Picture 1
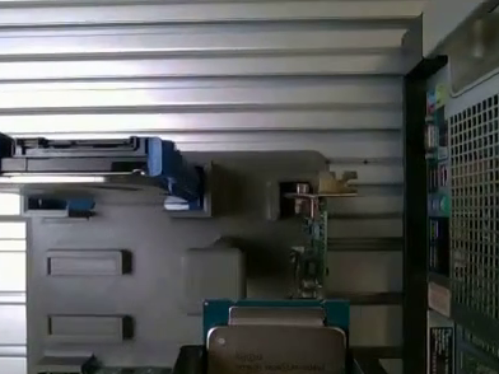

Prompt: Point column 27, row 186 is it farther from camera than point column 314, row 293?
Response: No.

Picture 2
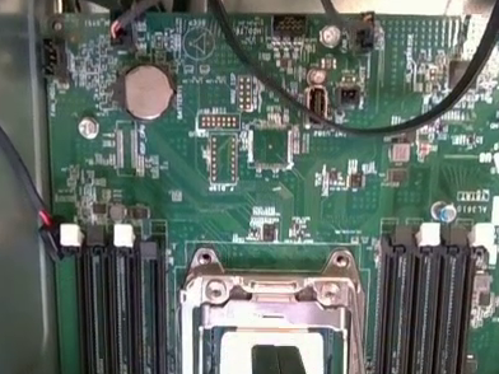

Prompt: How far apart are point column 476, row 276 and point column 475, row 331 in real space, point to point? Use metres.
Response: 0.025 m.

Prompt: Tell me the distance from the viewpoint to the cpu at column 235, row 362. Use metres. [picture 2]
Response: 0.201 m.

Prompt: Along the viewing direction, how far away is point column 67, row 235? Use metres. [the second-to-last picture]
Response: 0.358 m.

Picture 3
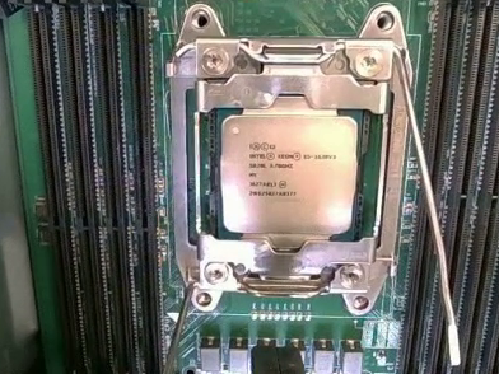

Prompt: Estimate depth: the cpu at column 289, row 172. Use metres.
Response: 0.160 m.

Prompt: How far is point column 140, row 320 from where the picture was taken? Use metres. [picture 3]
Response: 0.180 m.

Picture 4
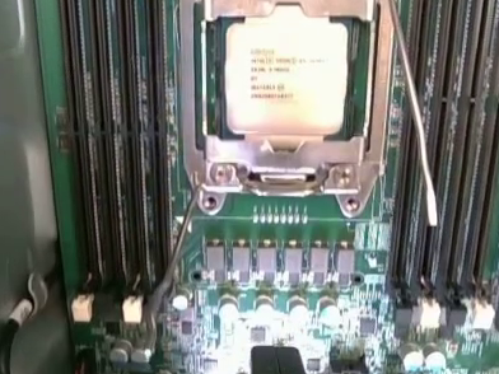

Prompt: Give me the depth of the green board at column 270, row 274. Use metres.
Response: 0.203 m.

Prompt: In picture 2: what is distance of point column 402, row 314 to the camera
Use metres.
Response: 0.203 m.

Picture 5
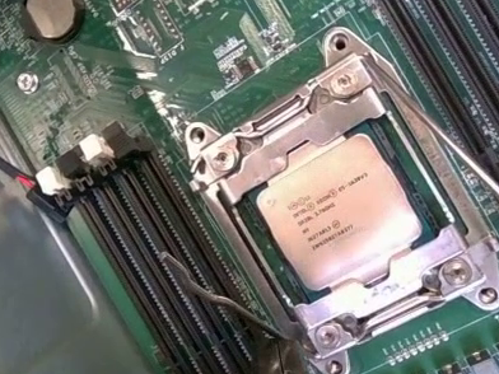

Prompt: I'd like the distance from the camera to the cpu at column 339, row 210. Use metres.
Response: 0.161 m.

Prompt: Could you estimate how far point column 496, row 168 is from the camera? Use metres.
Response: 0.152 m.

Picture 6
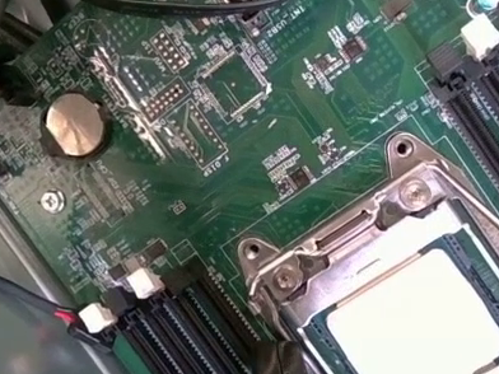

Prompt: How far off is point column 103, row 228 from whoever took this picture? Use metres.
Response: 0.168 m.

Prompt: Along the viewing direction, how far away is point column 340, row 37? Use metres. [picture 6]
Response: 0.151 m.

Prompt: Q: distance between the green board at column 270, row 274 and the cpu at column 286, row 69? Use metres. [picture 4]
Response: 0.080 m.

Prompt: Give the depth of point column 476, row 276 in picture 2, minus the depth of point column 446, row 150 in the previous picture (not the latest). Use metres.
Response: 0.044 m.

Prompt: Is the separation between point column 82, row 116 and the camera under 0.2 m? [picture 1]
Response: No.

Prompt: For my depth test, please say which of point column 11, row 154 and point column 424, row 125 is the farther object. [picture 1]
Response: Point column 424, row 125.

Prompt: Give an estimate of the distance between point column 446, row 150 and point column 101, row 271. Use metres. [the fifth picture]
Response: 0.129 m.

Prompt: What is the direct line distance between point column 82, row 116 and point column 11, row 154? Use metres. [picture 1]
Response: 0.164 m.

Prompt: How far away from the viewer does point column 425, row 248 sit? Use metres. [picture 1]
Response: 0.346 m.

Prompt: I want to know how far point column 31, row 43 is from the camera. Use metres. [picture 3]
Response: 0.157 m.

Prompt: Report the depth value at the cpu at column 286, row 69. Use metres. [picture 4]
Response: 0.180 m.

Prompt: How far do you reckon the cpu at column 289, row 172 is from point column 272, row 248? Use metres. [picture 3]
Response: 0.027 m.

